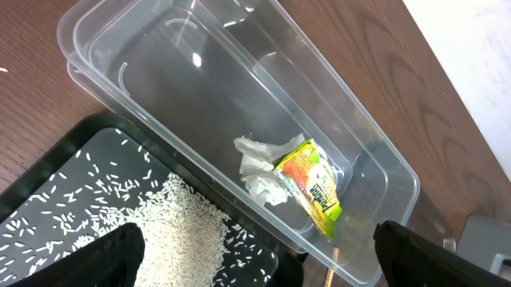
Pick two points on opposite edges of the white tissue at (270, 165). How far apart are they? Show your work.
Actual span ≈ 6.4 cm
Edges: (269, 144), (272, 204)
Span in pixels = sqrt((272 - 269)^2 + (204 - 144)^2) = 60 px
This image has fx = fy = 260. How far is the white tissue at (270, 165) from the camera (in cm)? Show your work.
Distance from the camera = focal length * actual span / span in pixels = 260 * 6.4 / 60 = 27.7 cm
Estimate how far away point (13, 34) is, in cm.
20.7
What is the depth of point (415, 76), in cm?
44.3
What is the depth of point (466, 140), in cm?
51.7
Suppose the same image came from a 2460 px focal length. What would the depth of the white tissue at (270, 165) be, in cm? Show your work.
Distance from the camera = focal length * actual span / span in pixels = 2460 * 6.4 / 60 = 262.4 cm
